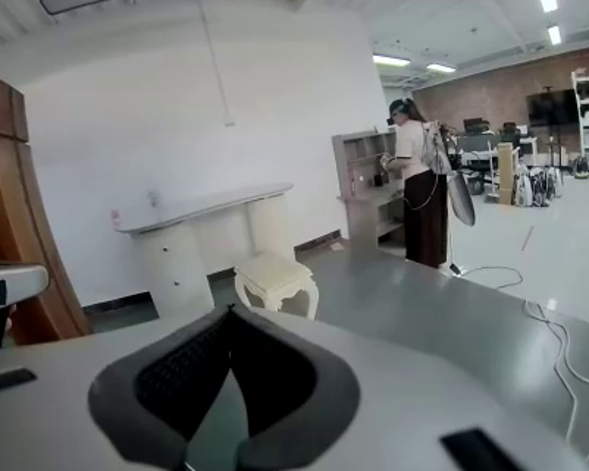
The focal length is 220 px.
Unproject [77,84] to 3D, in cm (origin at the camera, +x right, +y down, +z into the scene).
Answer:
(-151.5, -106.1, 85.4)

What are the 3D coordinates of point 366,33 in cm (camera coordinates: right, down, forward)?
(102.3, -231.7, 204.0)

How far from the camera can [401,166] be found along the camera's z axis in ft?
5.612

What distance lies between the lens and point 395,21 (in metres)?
2.219

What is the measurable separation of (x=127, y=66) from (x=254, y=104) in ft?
3.526

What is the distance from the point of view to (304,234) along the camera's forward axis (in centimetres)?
213.1

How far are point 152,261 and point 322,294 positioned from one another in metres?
1.078

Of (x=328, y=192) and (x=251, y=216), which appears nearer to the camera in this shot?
(x=251, y=216)

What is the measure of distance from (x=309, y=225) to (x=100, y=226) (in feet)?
5.836

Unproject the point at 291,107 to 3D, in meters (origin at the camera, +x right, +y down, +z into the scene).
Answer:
(0.018, -1.111, 1.770)

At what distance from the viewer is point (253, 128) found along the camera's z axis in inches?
64.66

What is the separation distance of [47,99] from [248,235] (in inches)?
77.89

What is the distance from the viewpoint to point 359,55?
2036 mm

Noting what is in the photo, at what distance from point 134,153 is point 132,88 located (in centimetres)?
50.6

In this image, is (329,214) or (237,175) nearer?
(237,175)

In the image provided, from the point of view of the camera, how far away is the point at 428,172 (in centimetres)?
159.3

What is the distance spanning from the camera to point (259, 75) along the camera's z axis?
1.553 metres

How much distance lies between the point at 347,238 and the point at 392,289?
99.9 centimetres

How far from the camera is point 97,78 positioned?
3.041 feet

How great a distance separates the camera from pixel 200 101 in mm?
1377

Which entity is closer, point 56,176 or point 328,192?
point 56,176
